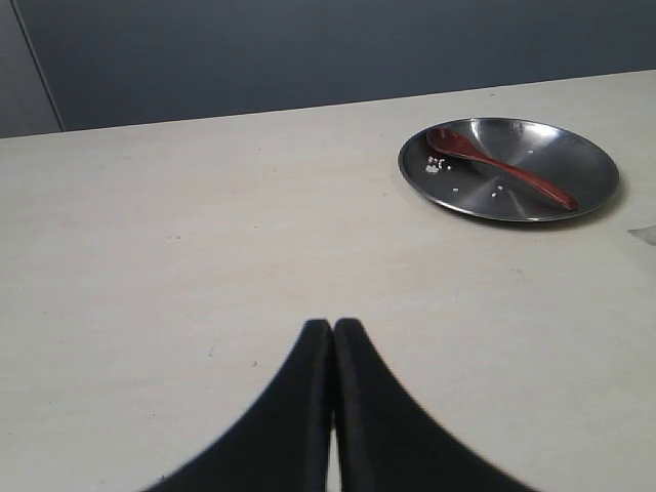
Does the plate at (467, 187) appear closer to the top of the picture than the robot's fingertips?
Yes.

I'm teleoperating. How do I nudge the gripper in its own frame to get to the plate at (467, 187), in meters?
Right: 0.131 m; down: 0.062 m; forward: 0.354 m.

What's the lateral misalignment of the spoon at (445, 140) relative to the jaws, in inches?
Right: 4.8 in.

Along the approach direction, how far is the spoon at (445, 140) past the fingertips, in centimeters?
About 42.4 cm.

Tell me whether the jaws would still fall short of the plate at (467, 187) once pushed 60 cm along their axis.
No.

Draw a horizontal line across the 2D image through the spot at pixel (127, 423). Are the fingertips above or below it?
Above.

